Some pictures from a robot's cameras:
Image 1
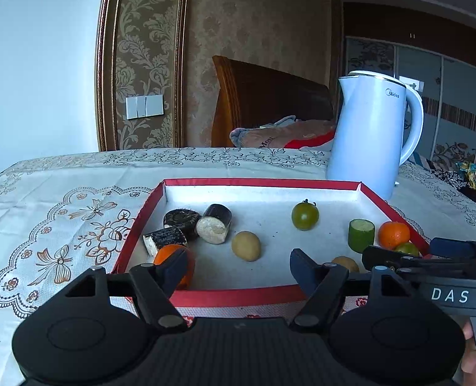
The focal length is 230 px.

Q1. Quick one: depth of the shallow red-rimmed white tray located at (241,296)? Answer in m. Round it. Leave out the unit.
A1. 0.16

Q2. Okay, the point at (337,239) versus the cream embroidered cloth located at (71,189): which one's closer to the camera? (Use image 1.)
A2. point at (337,239)

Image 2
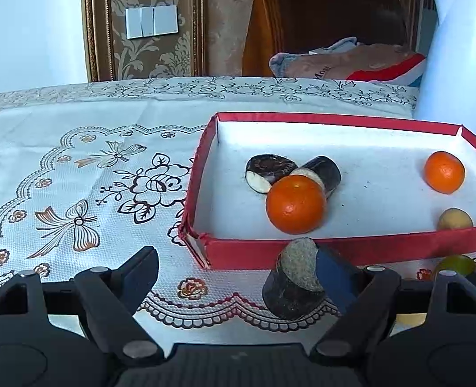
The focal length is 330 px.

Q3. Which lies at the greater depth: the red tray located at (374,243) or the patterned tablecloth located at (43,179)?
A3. patterned tablecloth

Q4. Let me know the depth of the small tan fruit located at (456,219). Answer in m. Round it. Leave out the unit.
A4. 0.21

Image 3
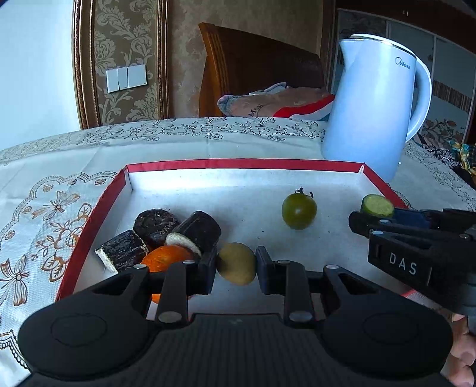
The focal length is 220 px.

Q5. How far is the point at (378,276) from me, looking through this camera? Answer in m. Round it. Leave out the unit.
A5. 0.17

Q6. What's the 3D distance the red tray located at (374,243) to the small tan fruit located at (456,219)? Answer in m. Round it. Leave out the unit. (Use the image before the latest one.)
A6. 0.08

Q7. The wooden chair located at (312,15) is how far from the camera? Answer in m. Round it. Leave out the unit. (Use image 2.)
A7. 1.29

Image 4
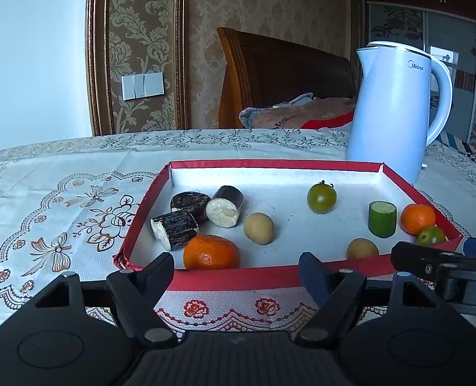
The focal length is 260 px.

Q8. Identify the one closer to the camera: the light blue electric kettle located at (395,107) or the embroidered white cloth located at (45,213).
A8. embroidered white cloth

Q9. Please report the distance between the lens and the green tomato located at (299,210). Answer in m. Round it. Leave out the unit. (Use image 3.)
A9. 0.20

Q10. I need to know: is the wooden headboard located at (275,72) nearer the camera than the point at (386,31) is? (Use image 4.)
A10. Yes

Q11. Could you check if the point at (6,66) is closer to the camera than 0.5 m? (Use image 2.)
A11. No

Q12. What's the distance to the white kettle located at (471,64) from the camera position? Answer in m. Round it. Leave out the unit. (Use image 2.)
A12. 0.34

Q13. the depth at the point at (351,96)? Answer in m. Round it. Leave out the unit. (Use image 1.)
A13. 0.36

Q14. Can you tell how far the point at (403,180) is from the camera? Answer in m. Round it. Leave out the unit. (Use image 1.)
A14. 0.50

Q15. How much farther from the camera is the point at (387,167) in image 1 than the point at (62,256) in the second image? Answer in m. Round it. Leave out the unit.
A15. 0.16

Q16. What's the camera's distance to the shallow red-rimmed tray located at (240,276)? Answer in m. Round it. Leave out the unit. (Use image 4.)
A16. 0.19

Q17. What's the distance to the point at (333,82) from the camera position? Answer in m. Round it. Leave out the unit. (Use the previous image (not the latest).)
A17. 2.99

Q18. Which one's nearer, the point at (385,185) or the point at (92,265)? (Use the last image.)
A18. point at (92,265)

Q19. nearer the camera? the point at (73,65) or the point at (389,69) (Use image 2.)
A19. point at (73,65)

